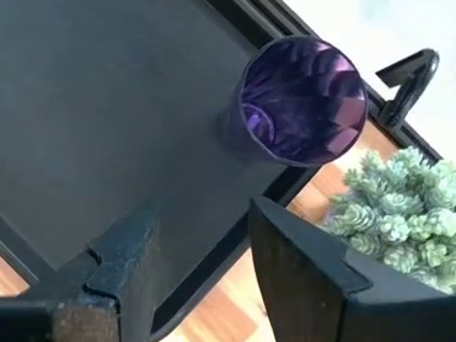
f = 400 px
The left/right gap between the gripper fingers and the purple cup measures 104 mm to the right.
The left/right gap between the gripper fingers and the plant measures 172 mm to the right.
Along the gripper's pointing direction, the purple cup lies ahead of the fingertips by 269 mm.
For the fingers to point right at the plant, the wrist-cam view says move down.
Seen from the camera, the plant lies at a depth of 297 mm.
